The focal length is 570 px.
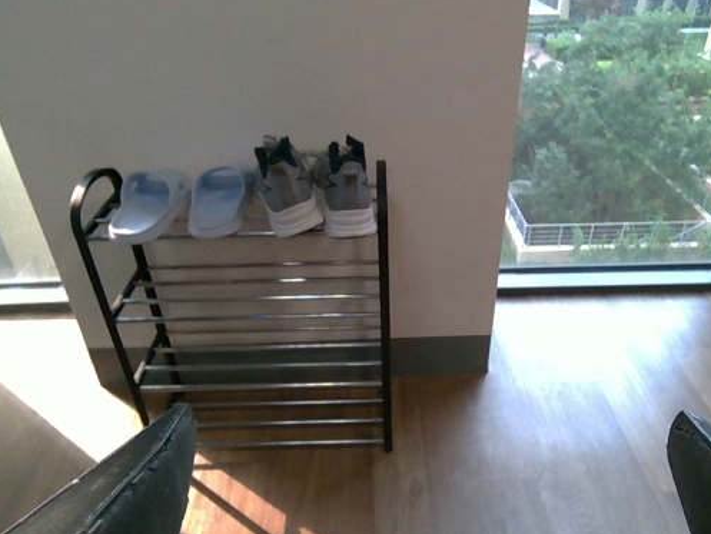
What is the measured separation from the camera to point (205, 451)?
3.653 ft

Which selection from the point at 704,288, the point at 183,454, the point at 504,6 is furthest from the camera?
the point at 704,288

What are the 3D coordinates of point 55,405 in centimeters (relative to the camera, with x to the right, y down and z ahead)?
(-63.6, 29.6, 122.2)

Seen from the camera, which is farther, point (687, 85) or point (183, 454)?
point (687, 85)

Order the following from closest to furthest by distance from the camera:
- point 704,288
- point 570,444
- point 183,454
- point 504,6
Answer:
point 183,454 < point 504,6 < point 570,444 < point 704,288

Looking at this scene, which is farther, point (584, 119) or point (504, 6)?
point (584, 119)

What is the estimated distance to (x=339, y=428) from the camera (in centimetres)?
113.4

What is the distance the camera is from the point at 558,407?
46.53 inches

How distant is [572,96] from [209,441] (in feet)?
3.578

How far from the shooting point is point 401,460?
1070 mm

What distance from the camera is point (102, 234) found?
943mm

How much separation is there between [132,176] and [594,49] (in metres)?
0.993

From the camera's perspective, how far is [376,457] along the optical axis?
107.8 centimetres

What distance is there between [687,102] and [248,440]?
1.249 m

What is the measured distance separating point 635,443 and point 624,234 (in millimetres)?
615

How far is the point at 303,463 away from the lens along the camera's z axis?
1066 mm

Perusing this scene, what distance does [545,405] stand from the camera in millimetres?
1187

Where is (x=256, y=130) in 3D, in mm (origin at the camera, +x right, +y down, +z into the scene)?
(-158, -218, 941)

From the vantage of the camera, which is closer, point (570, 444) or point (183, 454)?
point (183, 454)

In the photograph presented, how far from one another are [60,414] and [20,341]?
0.314m

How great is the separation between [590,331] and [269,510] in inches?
34.99

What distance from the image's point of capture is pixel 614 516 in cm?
95.1

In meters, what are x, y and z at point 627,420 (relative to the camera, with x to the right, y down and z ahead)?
(0.570, 0.321, 1.145)
